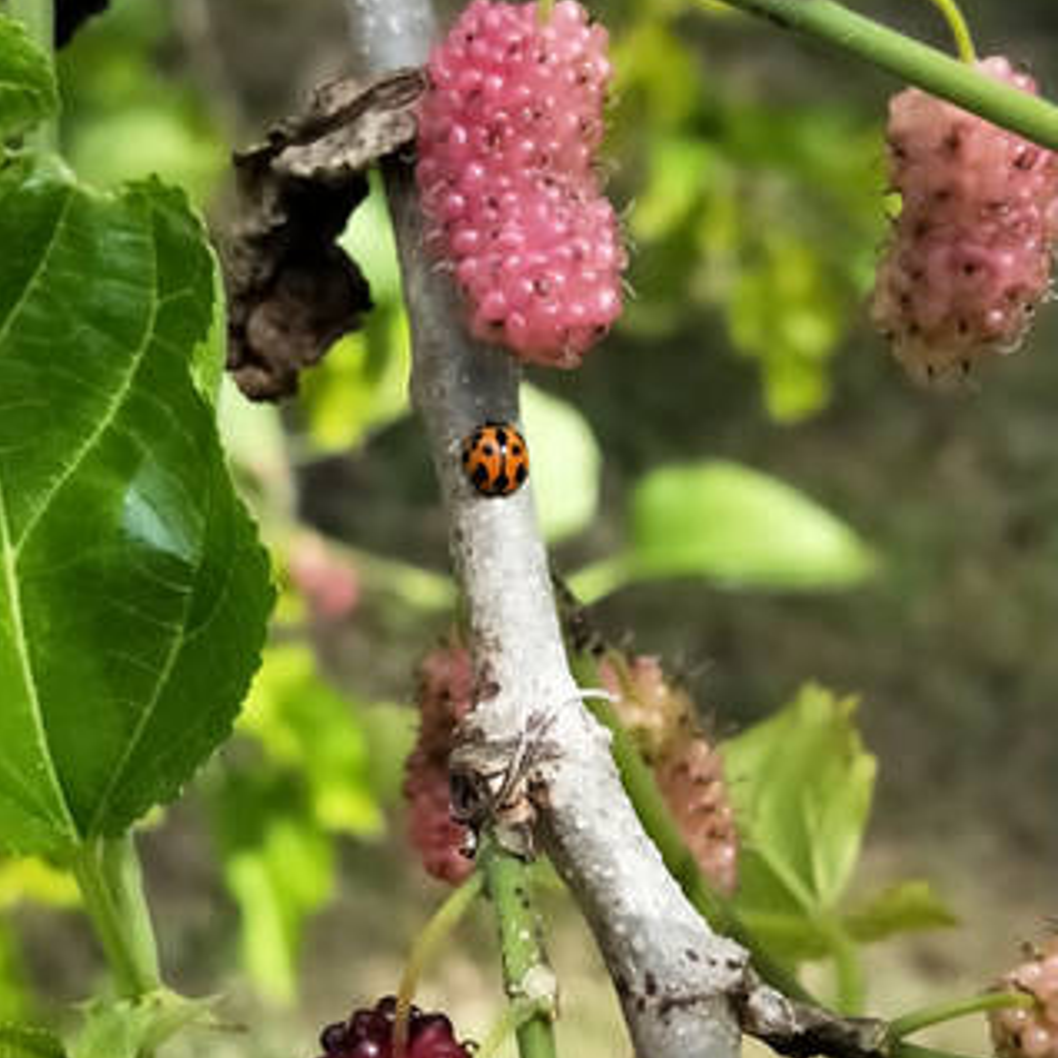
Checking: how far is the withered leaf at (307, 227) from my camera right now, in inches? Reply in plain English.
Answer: The depth of the withered leaf at (307, 227) is 10.5 in.
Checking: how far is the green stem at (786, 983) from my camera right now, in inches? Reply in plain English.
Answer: The depth of the green stem at (786, 983) is 10.0 in.
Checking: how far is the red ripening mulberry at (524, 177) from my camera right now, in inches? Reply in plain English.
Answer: The depth of the red ripening mulberry at (524, 177) is 9.6 in.
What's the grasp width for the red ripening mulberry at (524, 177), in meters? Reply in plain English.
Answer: The breadth of the red ripening mulberry at (524, 177) is about 0.012 m.
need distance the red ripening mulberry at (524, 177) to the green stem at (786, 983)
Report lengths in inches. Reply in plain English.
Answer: The actual distance between the red ripening mulberry at (524, 177) and the green stem at (786, 983) is close to 2.3 in.
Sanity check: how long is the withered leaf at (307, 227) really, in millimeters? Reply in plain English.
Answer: The actual length of the withered leaf at (307, 227) is close to 25 mm.
